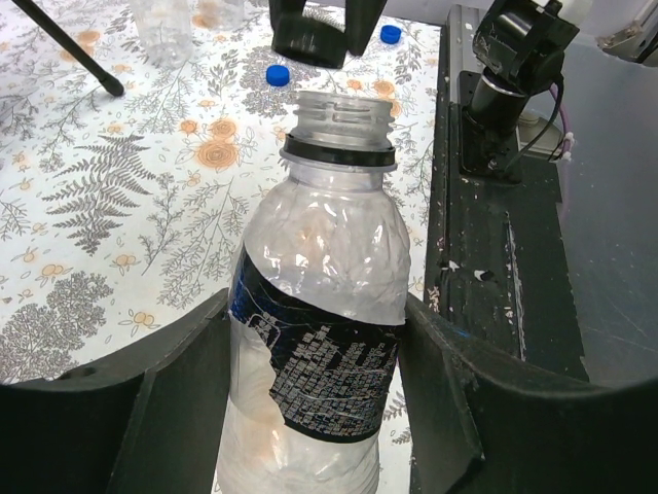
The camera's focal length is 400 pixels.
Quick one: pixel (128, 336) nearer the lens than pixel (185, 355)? No.
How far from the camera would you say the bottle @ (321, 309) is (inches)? It's 3.8 in away.
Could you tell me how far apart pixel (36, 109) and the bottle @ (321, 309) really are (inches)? roughly 20.1 in
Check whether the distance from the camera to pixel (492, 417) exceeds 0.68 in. Yes.
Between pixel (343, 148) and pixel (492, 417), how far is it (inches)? Just about 2.9 in.
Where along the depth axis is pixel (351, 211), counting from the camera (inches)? The camera is 4.1 in from pixel (351, 211).
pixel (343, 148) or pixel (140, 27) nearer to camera Pixel (343, 148) is in front.
